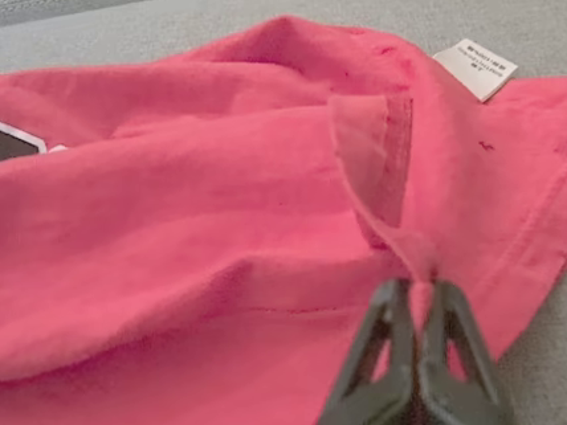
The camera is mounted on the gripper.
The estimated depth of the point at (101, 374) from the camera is seventeen centimetres.
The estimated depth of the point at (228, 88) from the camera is twenty-four centimetres.
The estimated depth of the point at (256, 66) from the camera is twenty-four centimetres.
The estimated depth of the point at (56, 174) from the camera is eighteen centimetres.
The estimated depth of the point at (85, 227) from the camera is eighteen centimetres.
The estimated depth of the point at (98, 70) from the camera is twenty-four centimetres.
